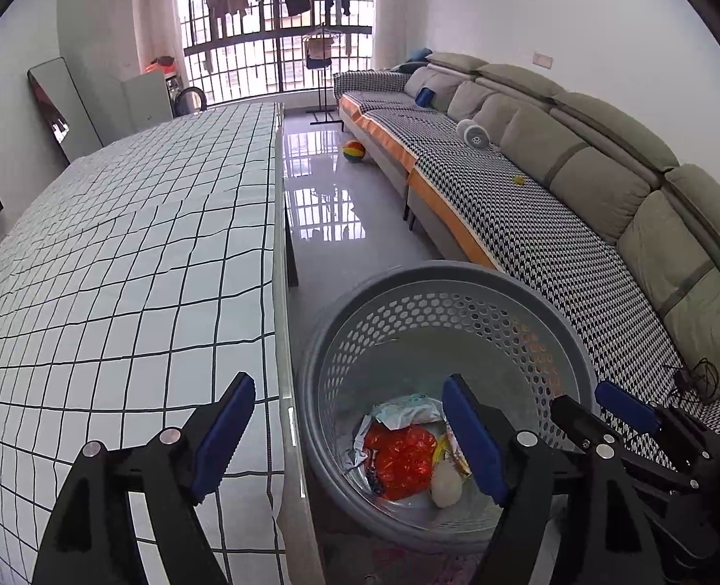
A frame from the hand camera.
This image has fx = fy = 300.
> Who's closer to the camera, the houndstooth cover at (x=544, y=227) or the colourful ball at (x=354, y=151)?
The houndstooth cover.
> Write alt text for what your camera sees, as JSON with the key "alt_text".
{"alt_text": "Dark gripper fingers in a living room, with a long cushioned sofa, a grid-patterned surface and a round grey bin holding a few items."}
> Work out how far point (x=251, y=72) is from the camera's viewpoint. (in centimetres)
Approximately 280.7cm.
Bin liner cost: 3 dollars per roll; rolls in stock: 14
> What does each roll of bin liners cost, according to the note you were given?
3 dollars per roll
> The grey perforated basket at (x=447, y=285) closer than 40cm to the lens?
Yes.
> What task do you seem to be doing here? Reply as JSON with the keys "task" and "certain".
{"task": "possibly putting rubbish into a bin or picking it out", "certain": false}
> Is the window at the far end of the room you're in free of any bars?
No, the window at the far end has bars across it.
